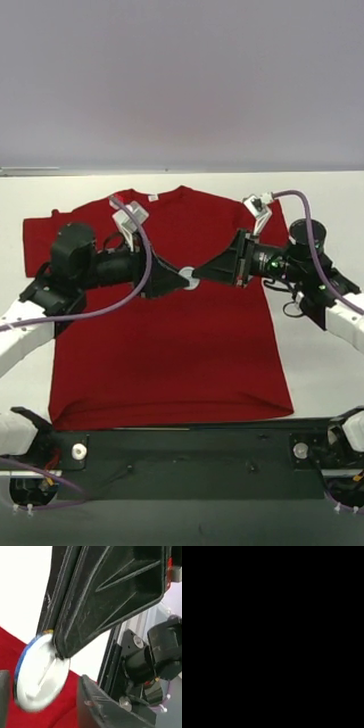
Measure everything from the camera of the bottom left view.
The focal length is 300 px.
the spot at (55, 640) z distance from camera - 13.9 centimetres
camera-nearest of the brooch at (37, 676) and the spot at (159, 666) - the brooch at (37, 676)
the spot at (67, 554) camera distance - 15.5 centimetres
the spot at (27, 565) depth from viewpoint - 54.8 centimetres
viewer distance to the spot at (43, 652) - 13.7 centimetres
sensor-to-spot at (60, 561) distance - 15.6 centimetres
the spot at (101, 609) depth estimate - 15.4 centimetres
